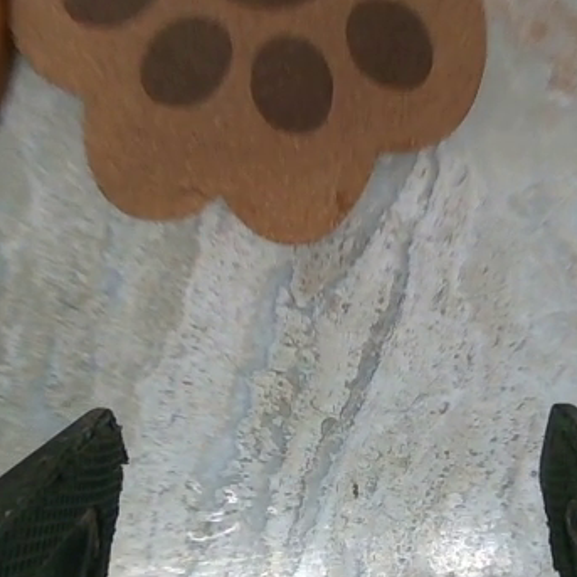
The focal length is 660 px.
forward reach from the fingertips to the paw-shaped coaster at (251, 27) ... 95 millimetres
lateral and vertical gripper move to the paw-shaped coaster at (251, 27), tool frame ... 20 millimetres to the left; 40 millimetres up
